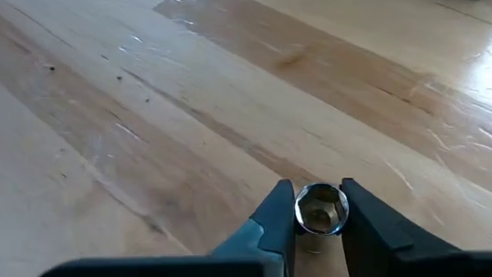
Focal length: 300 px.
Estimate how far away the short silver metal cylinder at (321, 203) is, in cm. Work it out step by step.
Real size ~ 1.6 cm
Edge pixels: (321, 183), (321, 235)
Size in pixels = 235 - 183 = 52 px
Depth = focal length * real size / size in pixels = 300 * 1.6 / 52 = 9.2 cm
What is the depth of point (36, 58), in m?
0.162
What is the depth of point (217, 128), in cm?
13.7
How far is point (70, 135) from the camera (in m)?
0.137
